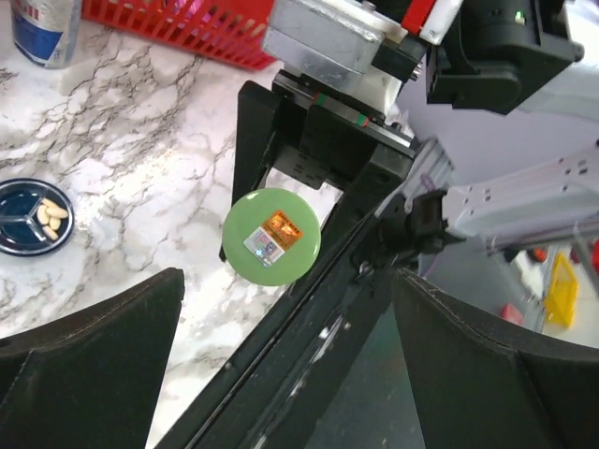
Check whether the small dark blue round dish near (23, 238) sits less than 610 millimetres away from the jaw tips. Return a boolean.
true

